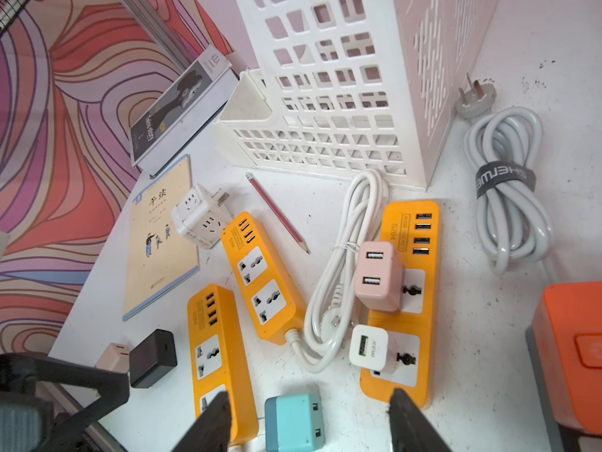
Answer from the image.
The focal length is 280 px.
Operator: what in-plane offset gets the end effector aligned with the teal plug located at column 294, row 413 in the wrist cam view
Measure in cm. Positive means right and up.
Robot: -1.5, -13.5
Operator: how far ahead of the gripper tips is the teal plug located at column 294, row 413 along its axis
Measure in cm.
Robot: 8.9
